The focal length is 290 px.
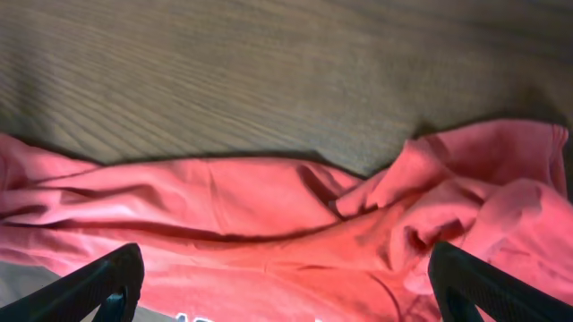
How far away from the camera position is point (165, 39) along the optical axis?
294 mm

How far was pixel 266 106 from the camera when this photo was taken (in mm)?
262

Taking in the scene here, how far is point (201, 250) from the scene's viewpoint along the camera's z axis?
25.7 cm

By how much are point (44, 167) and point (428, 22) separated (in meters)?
0.437

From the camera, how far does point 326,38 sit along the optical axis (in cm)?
24.1

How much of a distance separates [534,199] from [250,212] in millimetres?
188

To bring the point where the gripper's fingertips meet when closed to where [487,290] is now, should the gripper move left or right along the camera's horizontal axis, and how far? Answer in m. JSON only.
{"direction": "right", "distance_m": 0.050}

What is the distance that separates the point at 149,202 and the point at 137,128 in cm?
8.6

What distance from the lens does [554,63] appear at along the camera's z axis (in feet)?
0.631

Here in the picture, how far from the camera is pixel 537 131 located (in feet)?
0.585

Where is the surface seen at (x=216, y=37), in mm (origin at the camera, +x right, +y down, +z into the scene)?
(-64, -117, 275)

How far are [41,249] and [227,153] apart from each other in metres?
0.240

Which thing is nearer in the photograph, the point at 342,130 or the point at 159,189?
the point at 342,130

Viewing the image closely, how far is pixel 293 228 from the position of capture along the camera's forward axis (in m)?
0.235

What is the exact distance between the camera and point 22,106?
14.67 inches

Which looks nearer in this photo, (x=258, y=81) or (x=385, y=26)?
(x=385, y=26)

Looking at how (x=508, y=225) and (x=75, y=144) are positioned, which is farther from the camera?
(x=75, y=144)

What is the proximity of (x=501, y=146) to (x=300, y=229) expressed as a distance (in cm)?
15.0

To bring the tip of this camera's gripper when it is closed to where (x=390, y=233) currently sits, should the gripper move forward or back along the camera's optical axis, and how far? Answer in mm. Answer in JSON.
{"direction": "forward", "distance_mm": 93}

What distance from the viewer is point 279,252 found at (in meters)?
0.232

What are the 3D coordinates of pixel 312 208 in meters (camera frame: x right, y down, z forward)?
(0.022, 0.039, 0.227)

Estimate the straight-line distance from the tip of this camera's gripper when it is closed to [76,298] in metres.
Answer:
0.056

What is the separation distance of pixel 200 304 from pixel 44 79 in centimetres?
33.2

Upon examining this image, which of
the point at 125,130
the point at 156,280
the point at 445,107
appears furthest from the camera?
the point at 125,130

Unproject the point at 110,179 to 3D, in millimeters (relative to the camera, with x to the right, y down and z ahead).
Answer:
(-186, 21, 309)

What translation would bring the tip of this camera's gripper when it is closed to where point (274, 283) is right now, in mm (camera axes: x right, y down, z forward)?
(-8, 72, 153)

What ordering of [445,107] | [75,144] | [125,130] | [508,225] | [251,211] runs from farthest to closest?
1. [75,144]
2. [125,130]
3. [251,211]
4. [445,107]
5. [508,225]
